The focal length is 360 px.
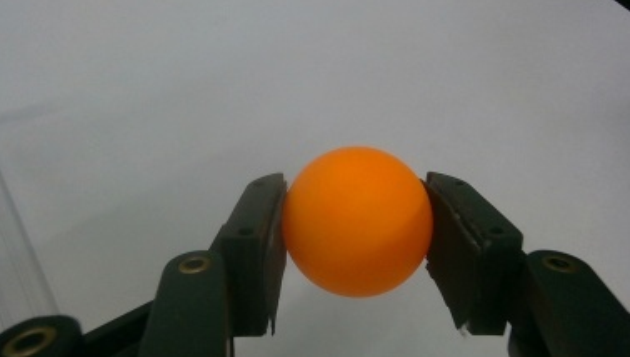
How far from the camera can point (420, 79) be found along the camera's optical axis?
0.276 m

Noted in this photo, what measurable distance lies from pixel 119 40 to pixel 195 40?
4.6 cm

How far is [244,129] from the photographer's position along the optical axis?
217mm

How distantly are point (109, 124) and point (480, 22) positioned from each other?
32.2 centimetres

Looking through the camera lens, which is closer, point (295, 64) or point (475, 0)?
point (295, 64)

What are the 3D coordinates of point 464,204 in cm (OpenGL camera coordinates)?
(3.3, -0.6, -8.0)

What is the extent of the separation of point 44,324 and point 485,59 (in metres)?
0.338

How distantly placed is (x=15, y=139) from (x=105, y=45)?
0.078 metres

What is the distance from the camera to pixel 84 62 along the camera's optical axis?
8.44 inches

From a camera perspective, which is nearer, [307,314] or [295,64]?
[307,314]

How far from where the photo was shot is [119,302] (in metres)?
0.157

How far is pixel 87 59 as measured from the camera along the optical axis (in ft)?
0.709

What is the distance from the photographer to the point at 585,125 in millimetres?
293

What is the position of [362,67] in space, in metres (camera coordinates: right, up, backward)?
(0.035, 0.082, -0.267)

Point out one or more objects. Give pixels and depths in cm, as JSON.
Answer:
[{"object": "ball", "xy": [359, 222], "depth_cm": 7.2}]

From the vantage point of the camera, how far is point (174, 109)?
0.698 feet

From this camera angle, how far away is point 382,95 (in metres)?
0.257

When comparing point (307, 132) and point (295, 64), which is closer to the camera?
point (307, 132)
